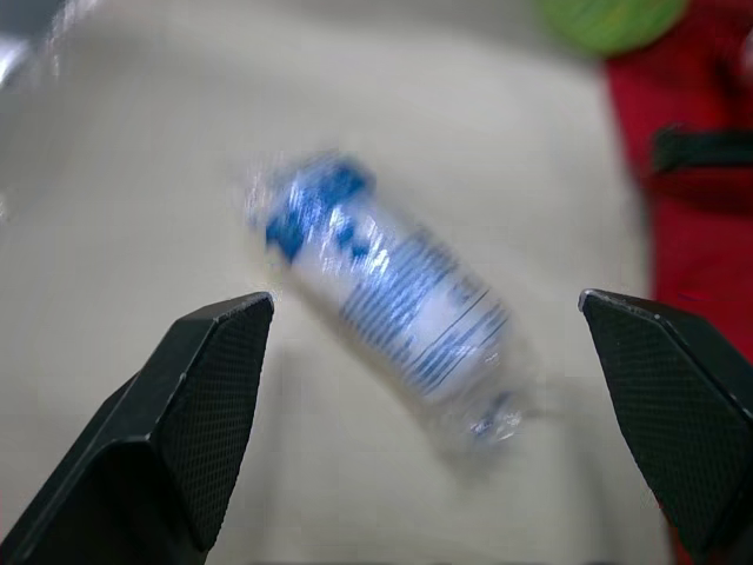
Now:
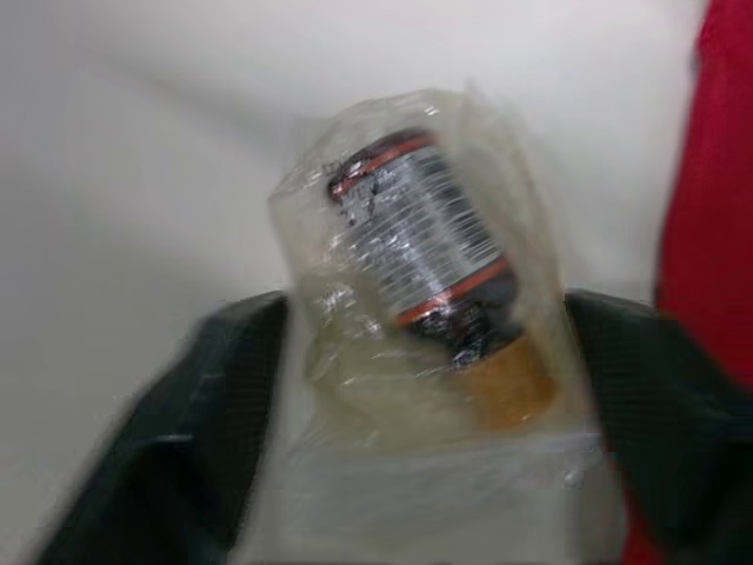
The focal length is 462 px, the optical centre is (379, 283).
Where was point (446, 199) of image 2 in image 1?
moved
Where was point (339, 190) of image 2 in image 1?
moved
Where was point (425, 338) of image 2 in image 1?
moved
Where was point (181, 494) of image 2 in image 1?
on the gripper
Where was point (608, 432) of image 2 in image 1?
on the gripper
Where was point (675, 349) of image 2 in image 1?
on the gripper
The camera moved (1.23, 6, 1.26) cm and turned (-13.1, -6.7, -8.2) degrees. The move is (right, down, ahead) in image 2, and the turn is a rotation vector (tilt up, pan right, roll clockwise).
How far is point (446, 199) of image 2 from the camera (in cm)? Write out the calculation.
Same point in image 1: it moved, so can't triangulate
Depth by eye ≈ 9.0 cm
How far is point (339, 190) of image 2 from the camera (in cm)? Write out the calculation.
Same point in image 1: it moved, so can't triangulate
Depth by eye ≈ 9.6 cm
